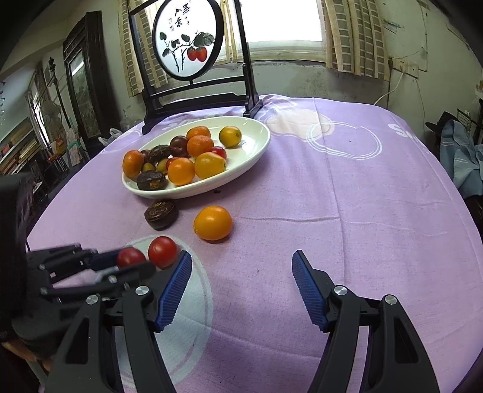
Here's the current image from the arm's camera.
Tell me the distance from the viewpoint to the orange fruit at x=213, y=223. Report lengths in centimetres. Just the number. 17.3
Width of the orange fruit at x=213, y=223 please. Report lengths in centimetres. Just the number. 3.9
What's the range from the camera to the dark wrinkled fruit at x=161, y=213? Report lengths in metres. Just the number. 0.196
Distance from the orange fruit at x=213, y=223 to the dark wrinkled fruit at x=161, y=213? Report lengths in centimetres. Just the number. 6.9
